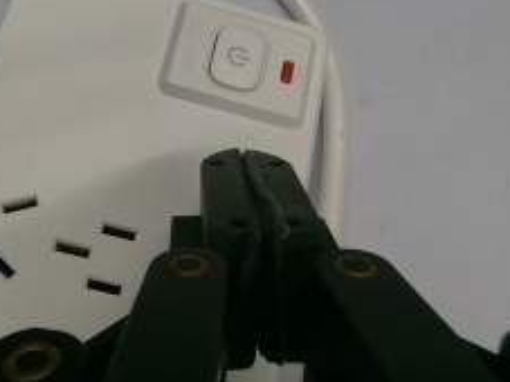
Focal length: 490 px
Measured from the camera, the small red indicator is 130 millimeters away.
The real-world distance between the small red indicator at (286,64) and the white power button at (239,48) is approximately 13 millimeters.
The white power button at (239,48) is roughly 12 millimeters across.
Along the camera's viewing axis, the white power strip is 124 millimeters out.
